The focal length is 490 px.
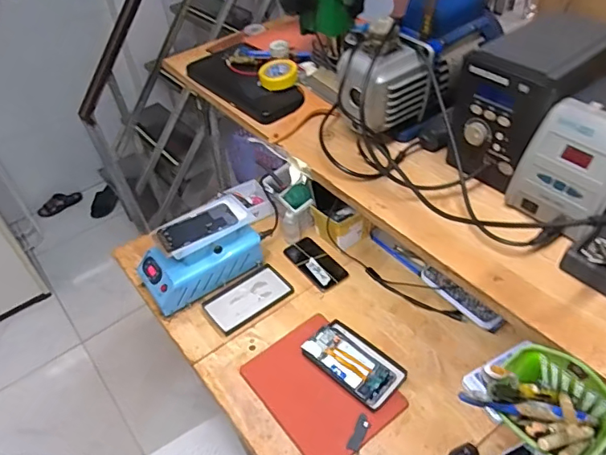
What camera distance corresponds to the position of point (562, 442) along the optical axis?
0.456 metres

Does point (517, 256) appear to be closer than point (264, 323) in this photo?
Yes

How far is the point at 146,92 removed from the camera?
59.55 inches

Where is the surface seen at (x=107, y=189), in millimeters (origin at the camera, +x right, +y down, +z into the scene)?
(-913, -178, 2273)

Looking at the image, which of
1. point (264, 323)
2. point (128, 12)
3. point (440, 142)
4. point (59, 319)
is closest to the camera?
point (440, 142)

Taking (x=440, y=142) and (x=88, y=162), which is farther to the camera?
(x=88, y=162)

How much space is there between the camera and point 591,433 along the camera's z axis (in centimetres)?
48.8

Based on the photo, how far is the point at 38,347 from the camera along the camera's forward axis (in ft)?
5.735

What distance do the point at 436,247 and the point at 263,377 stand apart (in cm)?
46.6

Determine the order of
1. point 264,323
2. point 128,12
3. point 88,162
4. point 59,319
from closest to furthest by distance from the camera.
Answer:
point 264,323
point 128,12
point 59,319
point 88,162

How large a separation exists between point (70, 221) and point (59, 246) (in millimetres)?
147

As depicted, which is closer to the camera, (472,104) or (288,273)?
(472,104)

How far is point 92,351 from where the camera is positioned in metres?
1.717

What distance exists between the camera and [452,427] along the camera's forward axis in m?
0.800

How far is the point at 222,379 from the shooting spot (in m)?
0.893

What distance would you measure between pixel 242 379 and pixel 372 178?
18.19 inches

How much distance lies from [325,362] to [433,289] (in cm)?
27.0

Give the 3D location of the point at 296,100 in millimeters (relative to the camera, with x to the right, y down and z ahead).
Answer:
(-10, -204, 781)

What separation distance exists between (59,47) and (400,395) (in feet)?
6.012

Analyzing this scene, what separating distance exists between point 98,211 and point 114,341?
2.432 feet

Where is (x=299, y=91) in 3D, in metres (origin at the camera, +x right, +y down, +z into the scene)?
(-0.006, -0.219, 0.783)

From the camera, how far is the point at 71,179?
7.418 feet

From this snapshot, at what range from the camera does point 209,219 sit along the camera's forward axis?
100.3 centimetres
